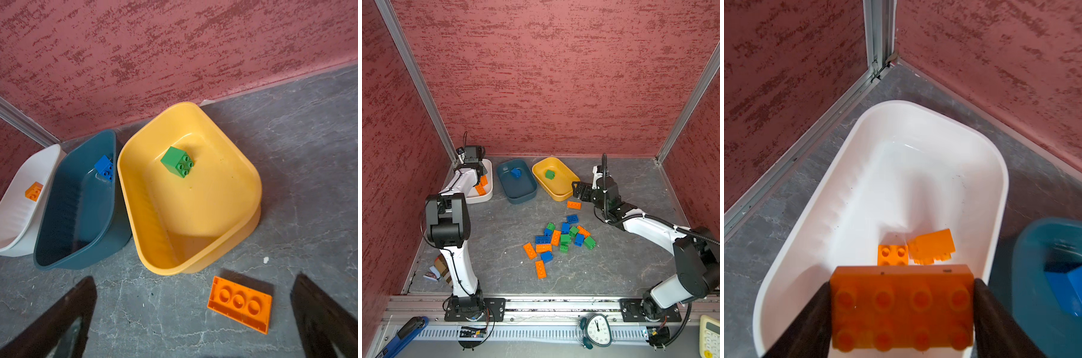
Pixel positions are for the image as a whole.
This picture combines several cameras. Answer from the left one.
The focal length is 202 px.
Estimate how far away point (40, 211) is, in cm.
40.1
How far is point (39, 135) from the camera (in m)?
0.661
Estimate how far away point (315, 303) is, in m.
0.075
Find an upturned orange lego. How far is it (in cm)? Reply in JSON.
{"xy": [239, 305], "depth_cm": 21.6}
